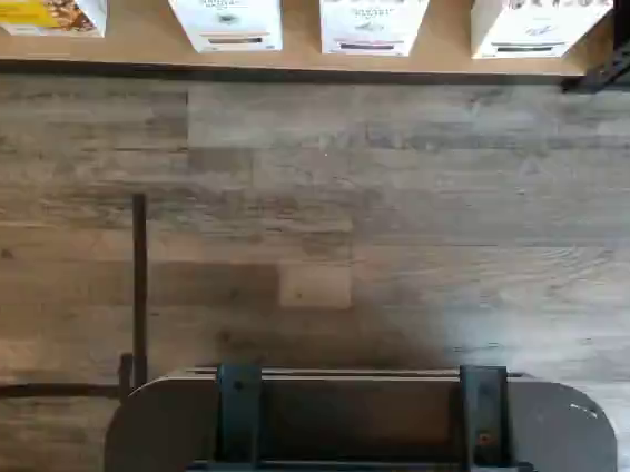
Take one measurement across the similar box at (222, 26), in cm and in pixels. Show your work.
Real size ≈ 12.2 cm
Edges: (183, 26), (281, 26)
Apparent size = 281 − 183 = 98 px
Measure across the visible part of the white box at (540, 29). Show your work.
Real size ≈ 14.5 cm
Edges: (471, 29), (589, 29)
Apparent size = 589 − 471 = 118 px
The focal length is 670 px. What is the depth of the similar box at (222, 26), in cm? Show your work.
Distance from the camera = focal length × real size / apparent size = 670 × 12.2 / 98 = 83.4 cm
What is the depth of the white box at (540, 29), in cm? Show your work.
Distance from the camera = focal length × real size / apparent size = 670 × 14.5 / 118 = 82.3 cm
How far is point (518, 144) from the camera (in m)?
0.992
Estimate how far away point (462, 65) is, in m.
0.926
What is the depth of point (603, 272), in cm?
98.6
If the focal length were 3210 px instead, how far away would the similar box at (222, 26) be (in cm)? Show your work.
Distance from the camera = focal length × real size / apparent size = 3210 × 12.2 / 98 = 399.6 cm
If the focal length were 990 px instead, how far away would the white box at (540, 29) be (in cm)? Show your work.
Distance from the camera = focal length × real size / apparent size = 990 × 14.5 / 118 = 121.7 cm
